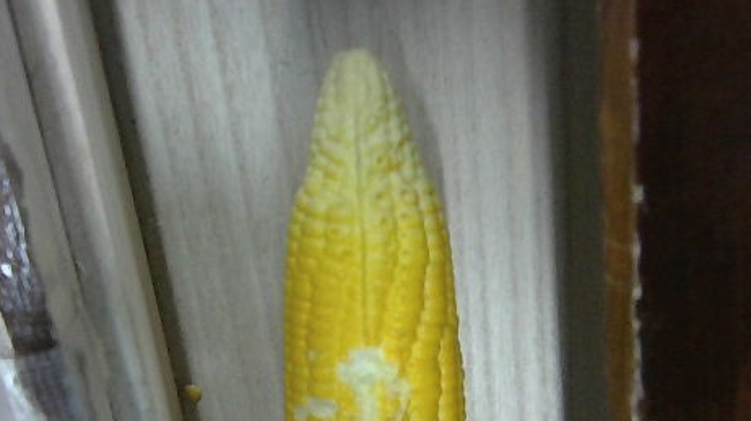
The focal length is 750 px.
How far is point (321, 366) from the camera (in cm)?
17.7
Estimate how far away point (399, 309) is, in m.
0.175
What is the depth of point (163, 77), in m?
0.196
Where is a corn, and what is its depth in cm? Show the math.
Location: (373, 360)
Endpoints: (286, 357), (458, 352)
Size in pixels = sqrt((458 - 286)^2 + (357 - 352)^2) = 172 px
Real size: about 4.3 cm
Depth = focal length * real size / size in pixels = 750 * 4.3 / 172 = 18.8 cm
